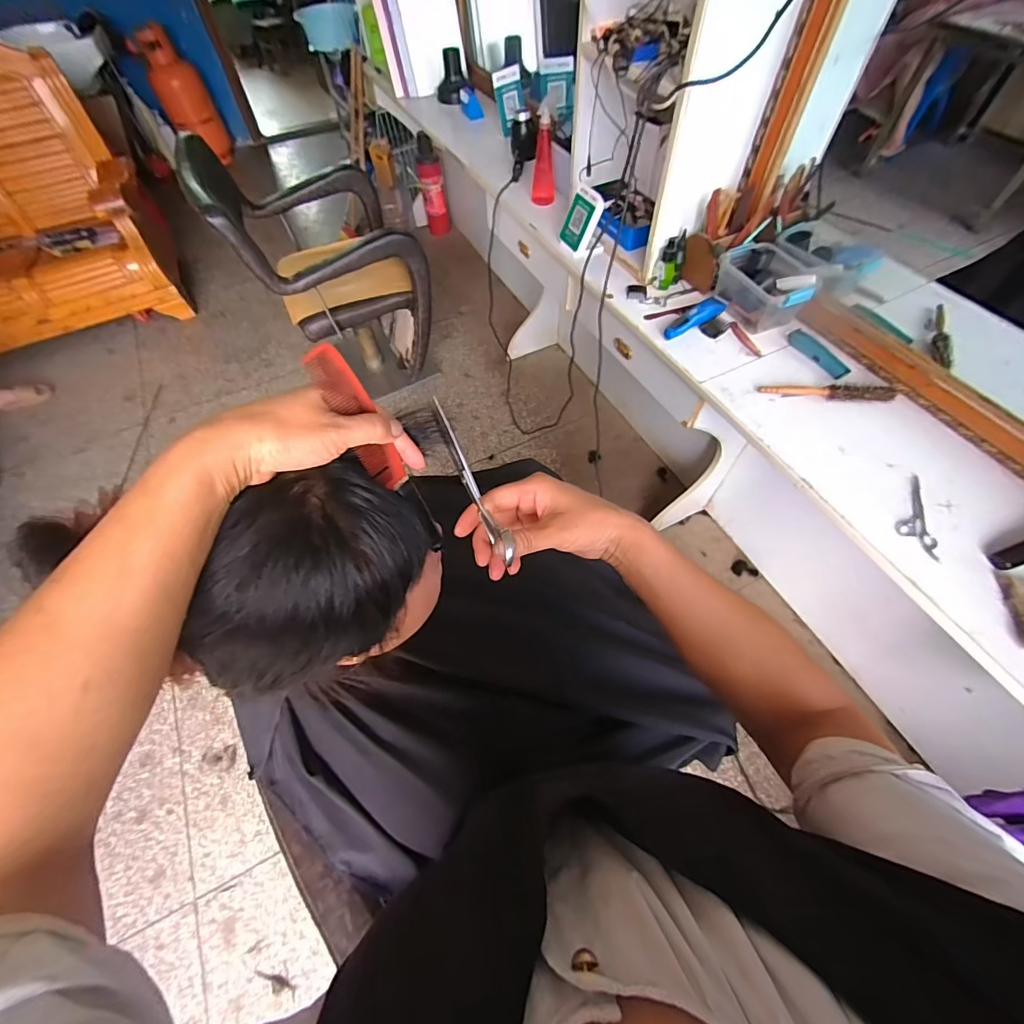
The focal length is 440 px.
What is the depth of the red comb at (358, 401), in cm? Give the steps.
Opposite edges: (315, 346), (400, 486)
Actual size across the line of sight ≈ 11.1 cm
Size in the image = √((400 - 315)² + (486 - 346)²) = 164 px
Depth = focal length × actual size / size in the image = 440 × 11.1 / 164 = 29.8 cm
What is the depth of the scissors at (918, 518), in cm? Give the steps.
Opposite edges: (911, 474), (937, 562)
Actual size across the line of sight ≈ 15.6 cm
Size in the image = √((937 - 911)² + (562 - 474)²) = 92 px
Depth = focal length × actual size / size in the image = 440 × 15.6 / 92 = 74.6 cm
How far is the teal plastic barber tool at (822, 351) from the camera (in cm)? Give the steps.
Opposite edges: (790, 331), (846, 376)
Actual size across the line of sight ≈ 15.4 cm
Size in the image = √((846 - 790)² + (376 - 331)²) = 72 px
Depth = focal length × actual size / size in the image = 440 × 15.4 / 72 = 94.1 cm
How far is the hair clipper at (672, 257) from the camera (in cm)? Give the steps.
Opposite edges: (677, 235), (667, 289)
Actual size across the line of sight ≈ 13.4 cm
Size in the image = √((677 - 667)² + (289 - 235)²) = 55 px
Depth = focal length × actual size / size in the image = 440 × 13.4 / 55 = 107.2 cm
